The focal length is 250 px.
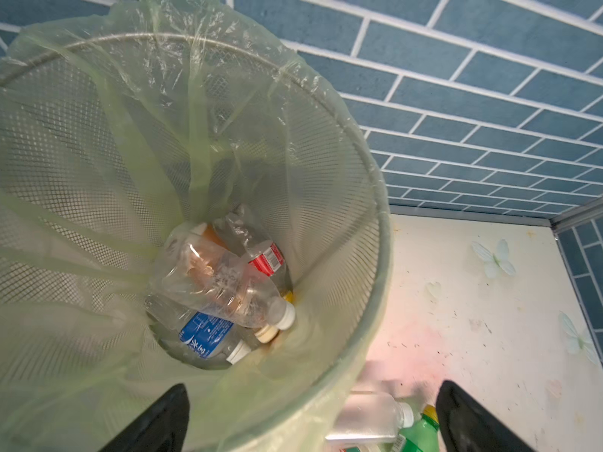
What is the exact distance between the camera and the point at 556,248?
605 mm

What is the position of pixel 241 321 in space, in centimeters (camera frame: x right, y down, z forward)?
(-7.2, 10.8, 30.1)

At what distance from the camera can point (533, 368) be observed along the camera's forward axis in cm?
46.9

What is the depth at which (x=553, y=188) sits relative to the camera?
0.534 metres

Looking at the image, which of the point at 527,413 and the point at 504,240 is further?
the point at 504,240

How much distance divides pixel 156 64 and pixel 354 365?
0.241 meters

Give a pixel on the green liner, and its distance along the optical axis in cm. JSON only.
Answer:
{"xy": [201, 117], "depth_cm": 24.9}

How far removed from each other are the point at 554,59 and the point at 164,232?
0.511 meters

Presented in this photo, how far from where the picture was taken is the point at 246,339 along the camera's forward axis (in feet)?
1.135

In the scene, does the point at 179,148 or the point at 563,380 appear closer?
the point at 179,148

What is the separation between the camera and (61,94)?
18.7 cm

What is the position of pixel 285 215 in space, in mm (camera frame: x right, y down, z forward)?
(-21, -11, 336)

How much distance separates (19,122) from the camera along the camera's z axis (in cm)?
17.4

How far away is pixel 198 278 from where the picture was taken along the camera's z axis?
291 mm

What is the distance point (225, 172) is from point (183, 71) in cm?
11.9

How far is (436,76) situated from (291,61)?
0.651 ft

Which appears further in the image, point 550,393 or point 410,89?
point 550,393

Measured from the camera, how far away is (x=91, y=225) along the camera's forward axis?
0.240 m

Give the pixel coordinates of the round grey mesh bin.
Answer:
(350,164)
